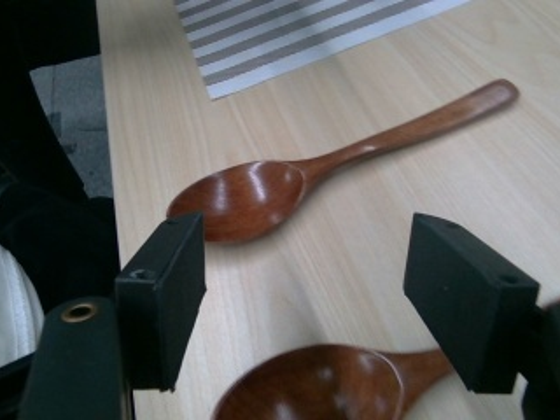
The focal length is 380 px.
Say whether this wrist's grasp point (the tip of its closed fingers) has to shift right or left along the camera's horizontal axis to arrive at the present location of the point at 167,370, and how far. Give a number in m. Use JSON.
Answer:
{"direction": "left", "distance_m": 0.027}

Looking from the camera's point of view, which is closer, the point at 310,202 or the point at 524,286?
the point at 524,286

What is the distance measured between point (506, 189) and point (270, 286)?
114 millimetres

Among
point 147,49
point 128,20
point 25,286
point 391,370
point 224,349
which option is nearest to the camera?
point 391,370

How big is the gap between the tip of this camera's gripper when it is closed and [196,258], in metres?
0.033

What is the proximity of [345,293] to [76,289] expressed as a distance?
196 mm

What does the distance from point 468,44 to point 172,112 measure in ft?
0.596

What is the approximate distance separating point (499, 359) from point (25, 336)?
0.715ft

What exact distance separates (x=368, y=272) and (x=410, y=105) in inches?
3.91

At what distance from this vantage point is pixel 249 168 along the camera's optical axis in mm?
188

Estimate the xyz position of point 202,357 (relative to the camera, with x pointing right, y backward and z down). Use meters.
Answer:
(-0.032, -0.156, 0.061)

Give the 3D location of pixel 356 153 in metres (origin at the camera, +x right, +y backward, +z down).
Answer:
(0.037, -0.185, -0.028)

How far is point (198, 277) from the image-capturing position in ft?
0.308

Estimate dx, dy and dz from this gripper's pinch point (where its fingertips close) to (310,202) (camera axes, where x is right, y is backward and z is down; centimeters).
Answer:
(0.9, -7.3, -1.0)

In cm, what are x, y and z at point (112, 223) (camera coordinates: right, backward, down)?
(-13.8, -31.0, 1.1)

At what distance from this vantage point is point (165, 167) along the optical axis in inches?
8.45

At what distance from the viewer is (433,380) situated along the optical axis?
0.129m

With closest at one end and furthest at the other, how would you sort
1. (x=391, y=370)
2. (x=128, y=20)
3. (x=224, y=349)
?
(x=391, y=370) → (x=224, y=349) → (x=128, y=20)

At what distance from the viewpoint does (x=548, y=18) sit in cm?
22.4

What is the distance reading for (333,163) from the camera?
0.184 metres

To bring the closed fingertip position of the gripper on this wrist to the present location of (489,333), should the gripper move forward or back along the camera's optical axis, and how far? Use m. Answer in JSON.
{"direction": "back", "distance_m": 0.043}

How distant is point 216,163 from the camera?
0.687ft

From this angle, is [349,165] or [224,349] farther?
[349,165]

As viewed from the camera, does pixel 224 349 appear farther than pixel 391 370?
Yes

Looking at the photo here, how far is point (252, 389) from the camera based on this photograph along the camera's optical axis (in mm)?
133

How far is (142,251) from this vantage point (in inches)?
3.06
